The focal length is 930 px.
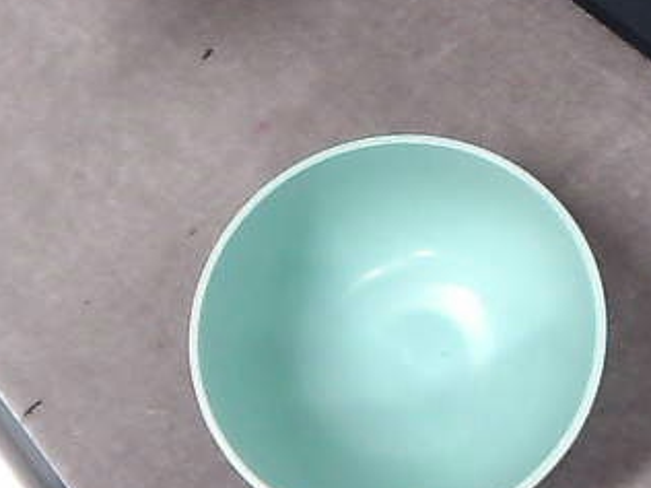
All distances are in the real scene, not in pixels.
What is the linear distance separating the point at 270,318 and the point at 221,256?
0.031 metres

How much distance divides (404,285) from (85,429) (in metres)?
0.130

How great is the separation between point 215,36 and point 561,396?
20.3 centimetres

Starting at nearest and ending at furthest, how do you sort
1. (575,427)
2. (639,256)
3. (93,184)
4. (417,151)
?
(575,427), (417,151), (639,256), (93,184)

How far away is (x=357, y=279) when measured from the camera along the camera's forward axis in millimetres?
328

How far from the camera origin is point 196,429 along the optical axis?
1.079ft

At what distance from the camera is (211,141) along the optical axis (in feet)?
1.209

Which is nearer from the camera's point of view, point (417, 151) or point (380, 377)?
point (417, 151)

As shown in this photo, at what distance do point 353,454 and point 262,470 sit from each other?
0.041 metres

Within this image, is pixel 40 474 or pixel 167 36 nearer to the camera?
pixel 40 474

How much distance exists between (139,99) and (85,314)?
92 mm

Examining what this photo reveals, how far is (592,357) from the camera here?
26.7 cm

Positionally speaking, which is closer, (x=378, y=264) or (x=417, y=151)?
(x=417, y=151)

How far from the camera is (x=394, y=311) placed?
0.326m

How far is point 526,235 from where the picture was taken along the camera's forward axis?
0.970ft

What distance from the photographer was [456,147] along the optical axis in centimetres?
28.7

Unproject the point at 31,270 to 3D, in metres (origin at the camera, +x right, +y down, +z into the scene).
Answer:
(-0.118, 0.011, 0.366)

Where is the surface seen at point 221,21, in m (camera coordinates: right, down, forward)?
(-0.043, -0.091, 0.387)

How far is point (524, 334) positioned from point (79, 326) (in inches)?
6.55

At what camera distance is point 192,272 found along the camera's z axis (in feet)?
1.150

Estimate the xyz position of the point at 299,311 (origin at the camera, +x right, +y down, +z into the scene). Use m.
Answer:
(-0.009, 0.024, 0.323)

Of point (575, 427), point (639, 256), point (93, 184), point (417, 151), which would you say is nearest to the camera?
point (575, 427)

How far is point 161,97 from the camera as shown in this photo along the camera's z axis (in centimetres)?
38.0
